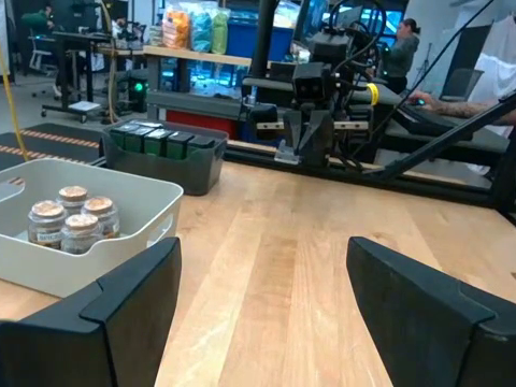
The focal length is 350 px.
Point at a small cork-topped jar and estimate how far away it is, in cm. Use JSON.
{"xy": [82, 231], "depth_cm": 33.1}
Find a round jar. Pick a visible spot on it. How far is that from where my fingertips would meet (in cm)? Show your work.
Where the fingertips would meet: pixel (262, 257), depth ≈ 11.0 cm
Round jar: pixel (99, 205), depth ≈ 36.9 cm
Forward = object depth - fingertip depth = 36.9 - 11.0 = 25.9 cm
Right of the fingertips ≈ -14.8 cm
Down from the fingertips ≈ -1.0 cm
Straight-line distance = sqrt(forward^2 + right^2 + down^2) = sqrt(25.9^2 + (-14.8)^2 + (-1.0)^2) = 29.8 cm
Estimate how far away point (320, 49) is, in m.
0.535
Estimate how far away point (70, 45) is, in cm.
414.6
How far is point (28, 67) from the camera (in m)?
5.253
